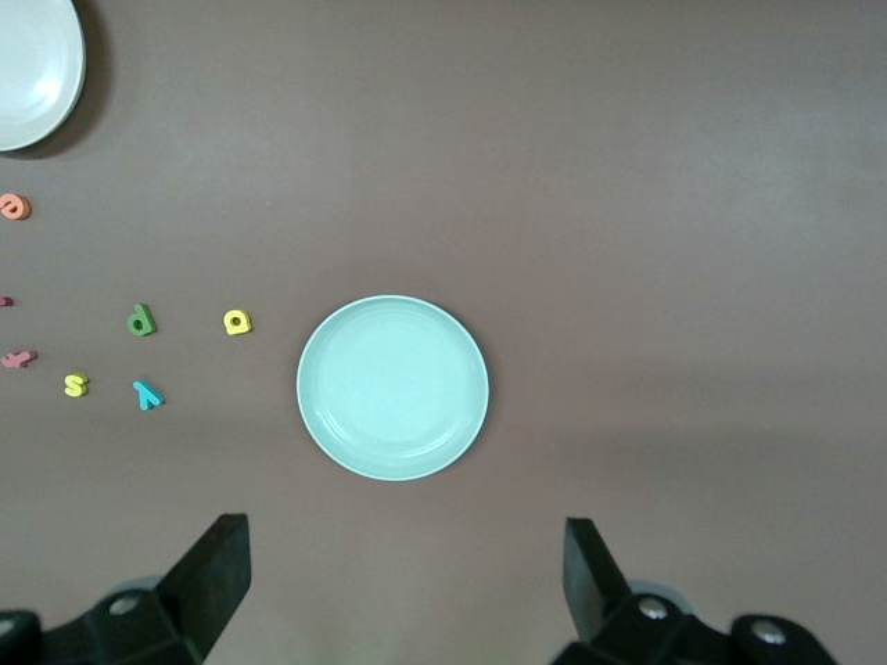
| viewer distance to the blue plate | 57 centimetres |
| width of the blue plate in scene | 20 centimetres |
